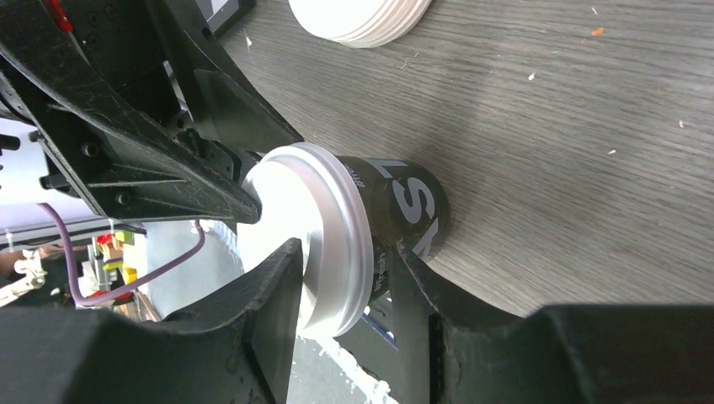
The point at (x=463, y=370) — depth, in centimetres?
5.4
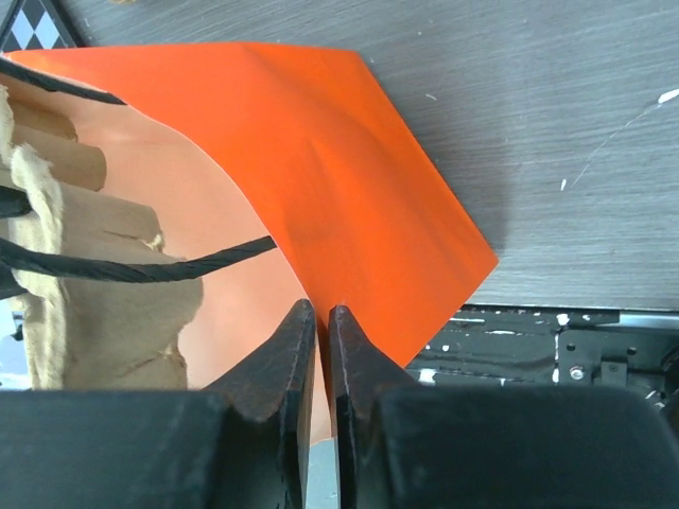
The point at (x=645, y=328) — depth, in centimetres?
34.0
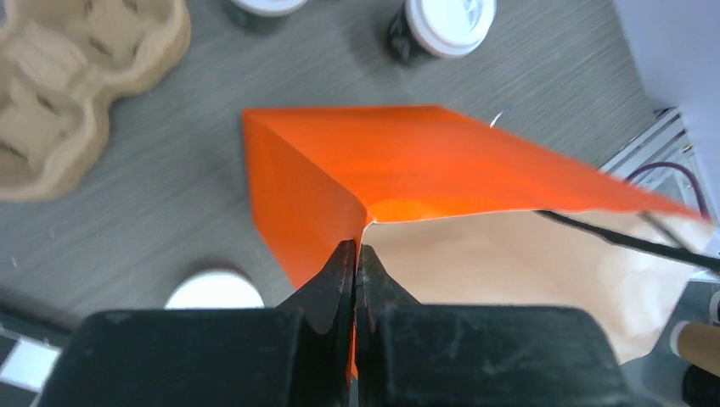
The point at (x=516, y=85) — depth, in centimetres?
49.6
